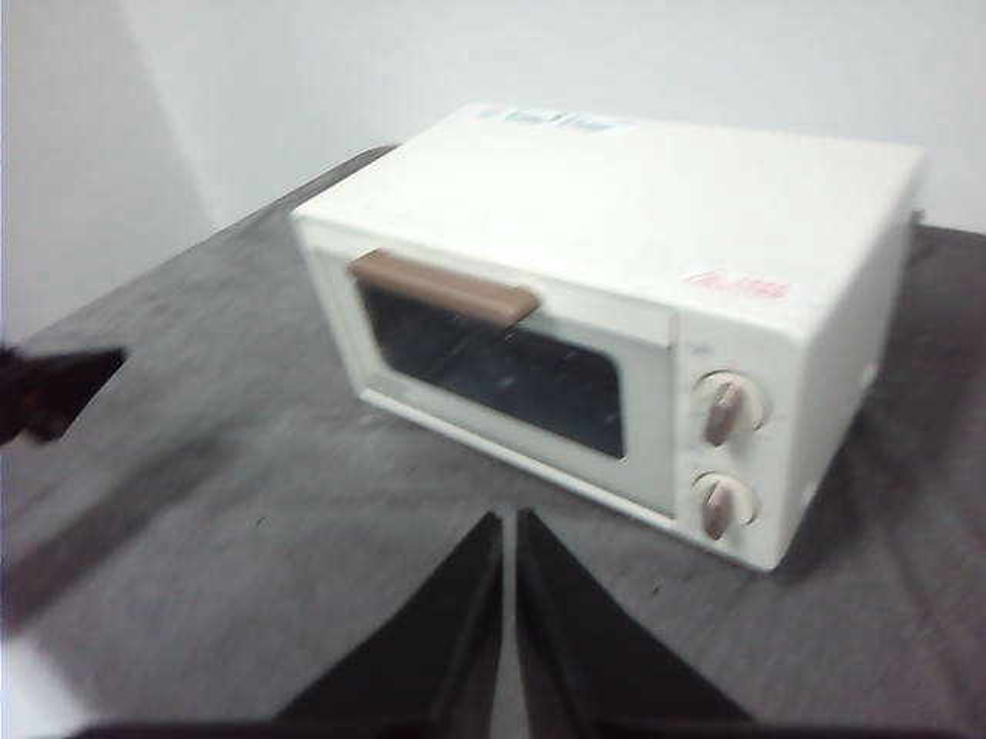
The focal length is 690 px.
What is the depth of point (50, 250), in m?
1.458
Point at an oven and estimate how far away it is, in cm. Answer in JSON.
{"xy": [618, 293], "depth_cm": 36.3}
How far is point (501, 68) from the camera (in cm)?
94.0
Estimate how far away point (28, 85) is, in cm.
134.0
